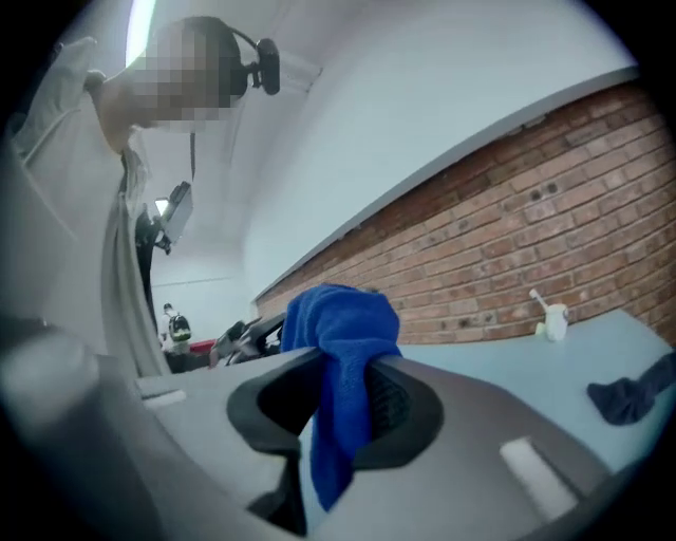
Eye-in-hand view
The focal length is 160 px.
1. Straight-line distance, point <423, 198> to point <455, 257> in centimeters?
29.0
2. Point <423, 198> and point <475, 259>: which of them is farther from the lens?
point <423, 198>
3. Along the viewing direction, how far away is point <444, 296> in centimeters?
59.4
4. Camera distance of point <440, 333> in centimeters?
60.4
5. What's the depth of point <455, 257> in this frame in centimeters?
55.0
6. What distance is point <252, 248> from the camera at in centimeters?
265.2
